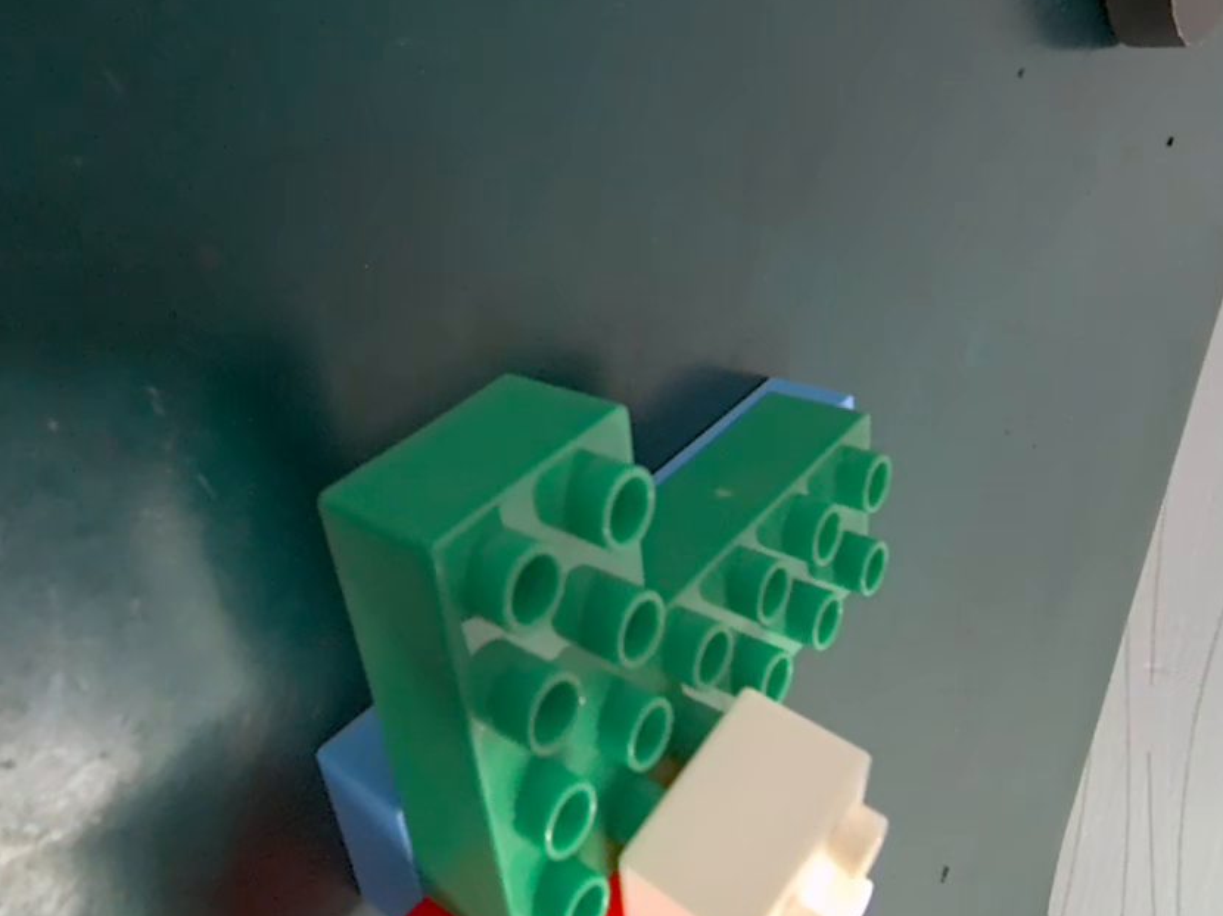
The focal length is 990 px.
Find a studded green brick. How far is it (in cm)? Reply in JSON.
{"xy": [492, 522], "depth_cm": 10.1}
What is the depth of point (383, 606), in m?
0.108
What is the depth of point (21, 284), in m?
0.098
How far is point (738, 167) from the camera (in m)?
0.182
